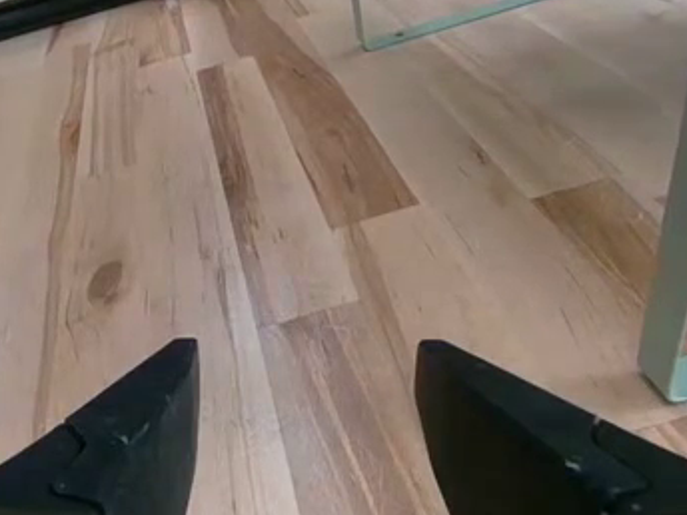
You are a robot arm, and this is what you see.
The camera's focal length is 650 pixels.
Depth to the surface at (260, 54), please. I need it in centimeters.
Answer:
48.1cm
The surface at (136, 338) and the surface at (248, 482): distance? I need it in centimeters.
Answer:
9.1cm
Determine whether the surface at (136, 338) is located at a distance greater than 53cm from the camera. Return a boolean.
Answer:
false
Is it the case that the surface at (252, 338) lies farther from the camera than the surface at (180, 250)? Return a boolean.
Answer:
false
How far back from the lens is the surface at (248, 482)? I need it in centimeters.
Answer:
21.2cm
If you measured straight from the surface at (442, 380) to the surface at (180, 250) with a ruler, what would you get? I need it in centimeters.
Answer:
23.7cm
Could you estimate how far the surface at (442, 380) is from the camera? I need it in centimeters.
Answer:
9.6cm
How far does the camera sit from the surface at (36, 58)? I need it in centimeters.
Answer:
56.6cm
